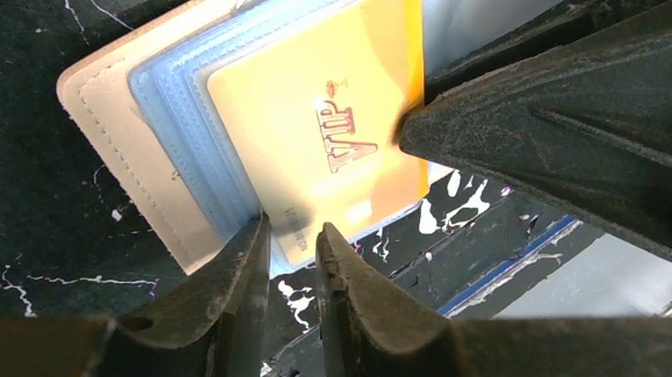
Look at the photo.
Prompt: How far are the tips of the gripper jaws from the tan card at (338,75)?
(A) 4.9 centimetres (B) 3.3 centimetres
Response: (A)

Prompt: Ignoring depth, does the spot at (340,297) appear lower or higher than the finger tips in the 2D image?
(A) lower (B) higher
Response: (A)

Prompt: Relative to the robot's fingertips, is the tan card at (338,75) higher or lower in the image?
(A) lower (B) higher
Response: (B)

